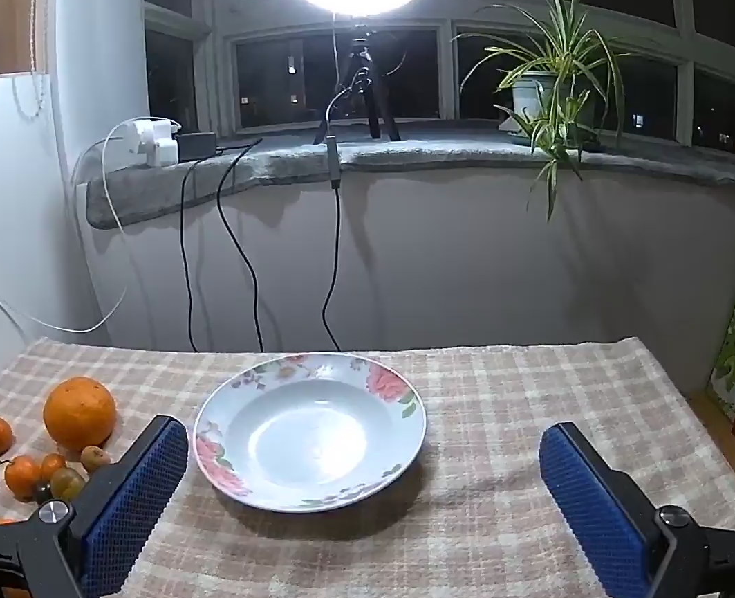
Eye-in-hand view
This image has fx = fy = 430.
The picture puts pixel (410, 574) at a depth of 0.219 m.
The camera sees pixel (270, 11) at a depth of 1.059 m.
Checking pixel (108, 88) against pixel (561, 372), the farther from the camera turns out to be pixel (108, 88).
